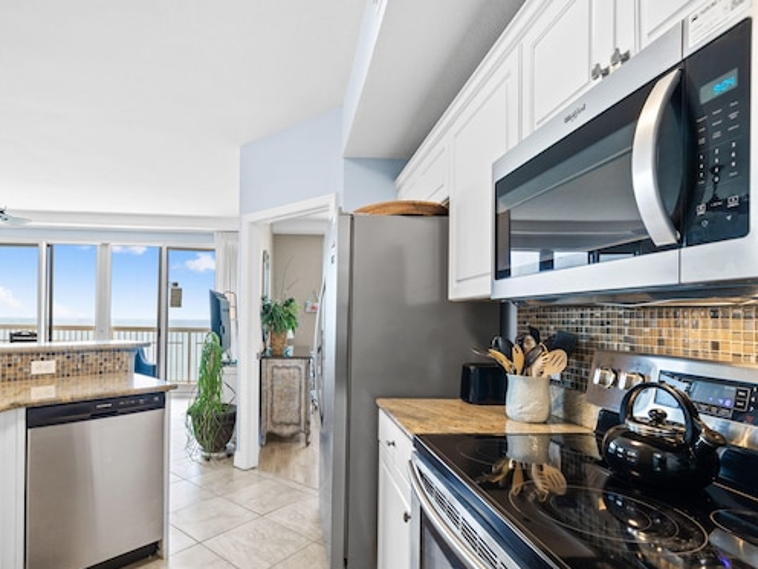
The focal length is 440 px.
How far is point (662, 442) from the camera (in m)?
0.838
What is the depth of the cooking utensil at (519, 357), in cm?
148.0
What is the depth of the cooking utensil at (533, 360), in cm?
146.8
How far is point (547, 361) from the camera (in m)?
1.430
